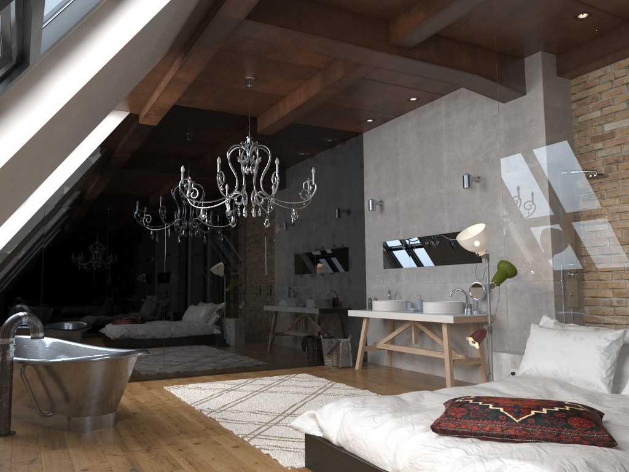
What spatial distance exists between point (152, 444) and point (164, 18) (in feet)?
9.14

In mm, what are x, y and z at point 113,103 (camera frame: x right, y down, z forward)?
(-1619, -1068, 4396)

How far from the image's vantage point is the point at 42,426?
4.26m

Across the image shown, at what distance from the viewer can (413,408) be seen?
3042mm

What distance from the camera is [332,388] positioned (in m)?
5.73

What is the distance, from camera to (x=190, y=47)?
461cm

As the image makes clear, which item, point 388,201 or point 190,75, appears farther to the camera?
point 388,201

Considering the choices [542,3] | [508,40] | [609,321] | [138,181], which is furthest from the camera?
[138,181]

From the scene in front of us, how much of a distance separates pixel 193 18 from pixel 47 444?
10.9 ft

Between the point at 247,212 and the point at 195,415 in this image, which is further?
the point at 247,212

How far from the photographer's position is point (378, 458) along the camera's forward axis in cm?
260

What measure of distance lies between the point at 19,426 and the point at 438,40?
15.8 ft

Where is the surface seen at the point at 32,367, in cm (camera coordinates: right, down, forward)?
(-217, 101, 418)

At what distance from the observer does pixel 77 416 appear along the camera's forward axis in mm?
4082

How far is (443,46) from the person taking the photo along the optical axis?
16.5ft

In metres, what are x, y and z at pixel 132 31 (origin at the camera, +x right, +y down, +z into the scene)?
(-0.95, -1.07, 2.84)

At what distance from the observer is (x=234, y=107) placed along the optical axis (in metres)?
6.93

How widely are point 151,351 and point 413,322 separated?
10.2ft

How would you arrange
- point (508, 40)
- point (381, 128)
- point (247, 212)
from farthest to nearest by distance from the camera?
point (381, 128), point (247, 212), point (508, 40)

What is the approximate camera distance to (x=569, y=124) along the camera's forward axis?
14.3ft

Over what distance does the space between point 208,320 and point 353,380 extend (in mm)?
1935

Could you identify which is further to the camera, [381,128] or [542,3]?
[381,128]

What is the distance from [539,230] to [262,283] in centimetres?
371
